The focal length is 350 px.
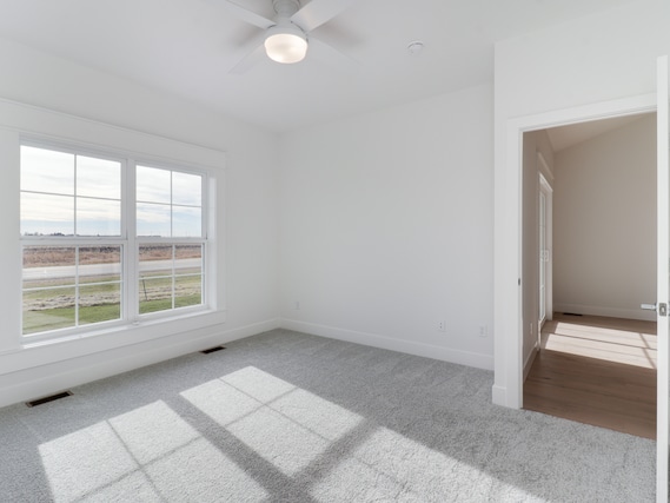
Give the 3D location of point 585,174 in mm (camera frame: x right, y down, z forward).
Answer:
(4426, -1355, 6458)

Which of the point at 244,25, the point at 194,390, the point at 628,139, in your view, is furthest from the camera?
the point at 628,139

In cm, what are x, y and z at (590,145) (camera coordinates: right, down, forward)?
(451, -188, 646)

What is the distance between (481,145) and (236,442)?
3327mm

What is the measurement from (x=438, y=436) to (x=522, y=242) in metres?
1.64

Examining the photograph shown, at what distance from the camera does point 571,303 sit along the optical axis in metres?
6.62

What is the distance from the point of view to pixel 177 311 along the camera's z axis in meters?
3.88

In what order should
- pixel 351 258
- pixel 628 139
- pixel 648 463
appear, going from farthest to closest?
1. pixel 628 139
2. pixel 351 258
3. pixel 648 463

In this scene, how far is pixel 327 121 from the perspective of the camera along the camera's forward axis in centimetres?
457

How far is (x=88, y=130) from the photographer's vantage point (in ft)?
9.88

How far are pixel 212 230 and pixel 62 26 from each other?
2.27 meters

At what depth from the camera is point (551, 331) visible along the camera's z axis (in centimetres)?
525

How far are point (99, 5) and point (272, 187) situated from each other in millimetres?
2966

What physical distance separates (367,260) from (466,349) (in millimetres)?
1453

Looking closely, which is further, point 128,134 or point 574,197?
point 574,197

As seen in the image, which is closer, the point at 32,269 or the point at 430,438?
the point at 430,438

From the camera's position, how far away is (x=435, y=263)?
12.6 feet

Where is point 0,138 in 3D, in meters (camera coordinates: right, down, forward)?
(-2.53, -0.85, 2.54)

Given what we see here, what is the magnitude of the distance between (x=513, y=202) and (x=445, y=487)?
198 cm

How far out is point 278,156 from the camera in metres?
5.10

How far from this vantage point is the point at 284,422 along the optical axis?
8.08 ft

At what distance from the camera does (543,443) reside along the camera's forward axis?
2.27 meters

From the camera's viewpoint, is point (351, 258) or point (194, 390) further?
point (351, 258)
